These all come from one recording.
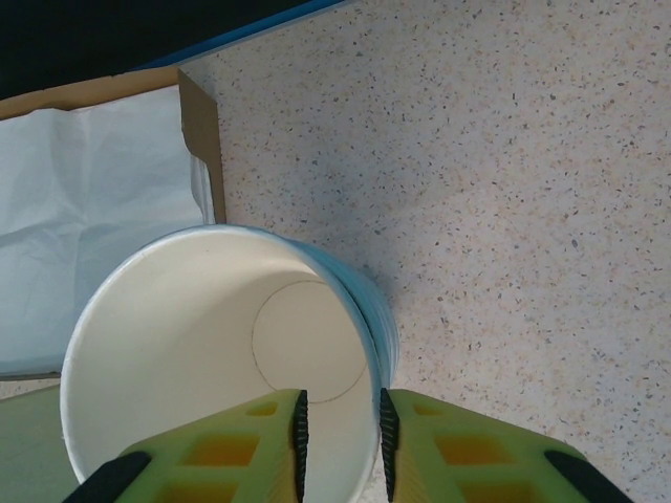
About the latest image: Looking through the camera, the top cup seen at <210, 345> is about 16 centimetres away.
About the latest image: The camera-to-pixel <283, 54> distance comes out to 33 centimetres.
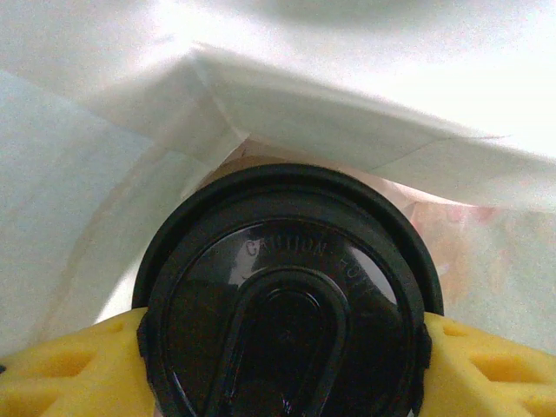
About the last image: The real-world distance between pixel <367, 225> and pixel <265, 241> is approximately 3 centimetres.
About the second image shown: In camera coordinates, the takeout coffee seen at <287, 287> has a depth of 8 centimetres.
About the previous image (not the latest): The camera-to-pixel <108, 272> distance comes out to 30 centimetres.
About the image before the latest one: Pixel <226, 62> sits 34 centimetres from the camera.
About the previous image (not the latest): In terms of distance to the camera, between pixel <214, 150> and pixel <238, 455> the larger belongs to pixel <214, 150>.
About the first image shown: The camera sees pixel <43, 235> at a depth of 31 centimetres.
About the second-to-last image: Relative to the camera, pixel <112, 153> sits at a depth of 31 centimetres.
